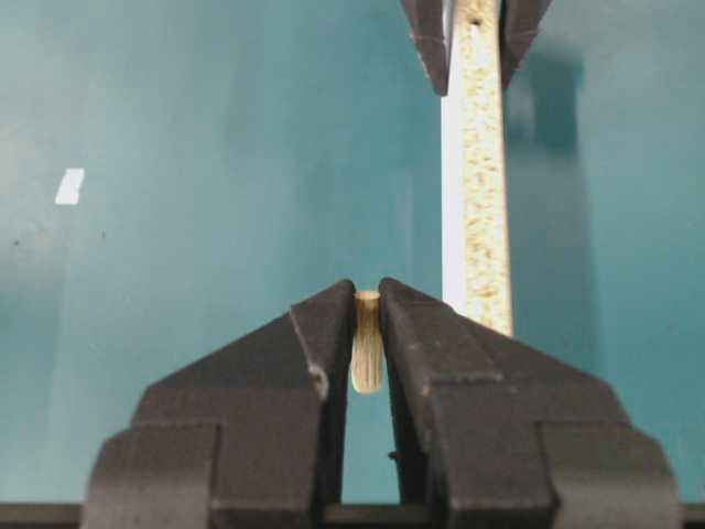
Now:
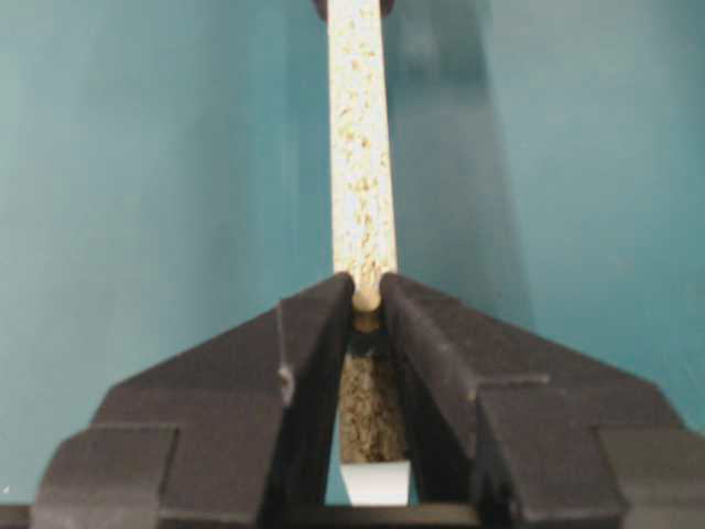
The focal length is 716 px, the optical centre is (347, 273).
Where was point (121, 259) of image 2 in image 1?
hidden
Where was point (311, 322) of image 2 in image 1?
on the gripper
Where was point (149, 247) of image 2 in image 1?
hidden
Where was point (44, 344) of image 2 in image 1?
hidden
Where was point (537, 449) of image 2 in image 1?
on the gripper
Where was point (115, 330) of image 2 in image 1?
hidden
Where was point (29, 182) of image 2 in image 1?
[213, 275]
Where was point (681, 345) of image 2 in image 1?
out of view
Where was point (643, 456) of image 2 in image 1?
on the gripper
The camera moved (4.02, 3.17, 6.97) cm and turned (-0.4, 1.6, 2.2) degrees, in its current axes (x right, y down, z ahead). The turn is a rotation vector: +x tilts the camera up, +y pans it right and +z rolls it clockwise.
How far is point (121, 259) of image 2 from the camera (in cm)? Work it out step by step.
In image 1: hidden, so can't triangulate
Depth: about 22.8 cm
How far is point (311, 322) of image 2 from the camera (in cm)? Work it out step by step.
In image 1: it moves with the camera, so can't triangulate
Depth: about 11.3 cm
